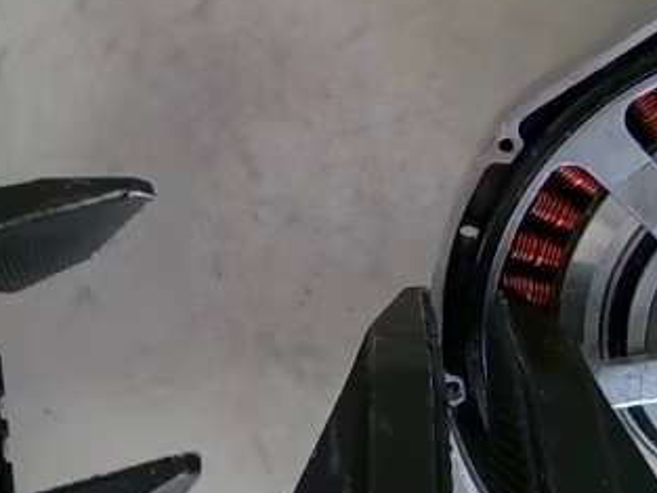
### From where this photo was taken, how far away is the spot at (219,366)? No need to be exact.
24 centimeters

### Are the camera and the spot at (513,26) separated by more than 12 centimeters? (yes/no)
yes

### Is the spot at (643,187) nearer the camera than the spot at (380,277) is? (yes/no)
yes

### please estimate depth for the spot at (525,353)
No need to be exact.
8 centimeters

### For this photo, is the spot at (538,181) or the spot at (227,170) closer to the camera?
the spot at (538,181)

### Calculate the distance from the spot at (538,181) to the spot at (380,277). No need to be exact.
11 centimeters

